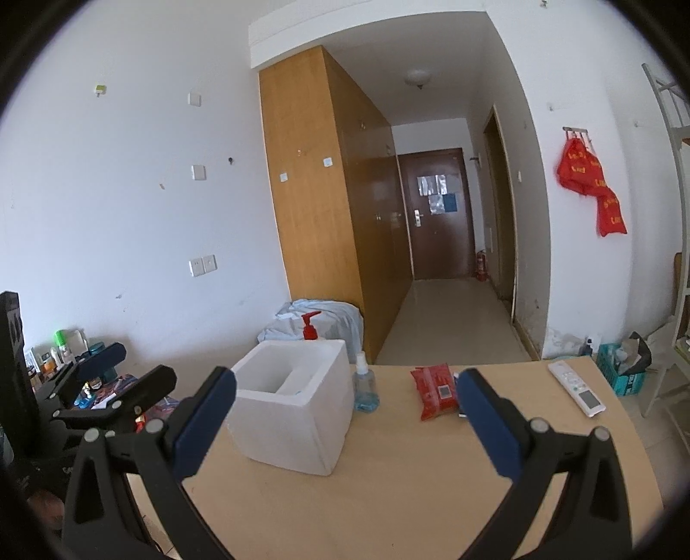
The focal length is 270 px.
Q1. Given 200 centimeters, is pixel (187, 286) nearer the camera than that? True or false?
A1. true

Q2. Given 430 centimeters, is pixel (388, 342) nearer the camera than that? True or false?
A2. true

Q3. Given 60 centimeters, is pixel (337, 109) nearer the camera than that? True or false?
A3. false

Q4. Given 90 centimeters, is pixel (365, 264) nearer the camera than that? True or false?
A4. false

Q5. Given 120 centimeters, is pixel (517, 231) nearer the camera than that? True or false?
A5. false

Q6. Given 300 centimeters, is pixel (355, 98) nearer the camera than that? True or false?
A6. true

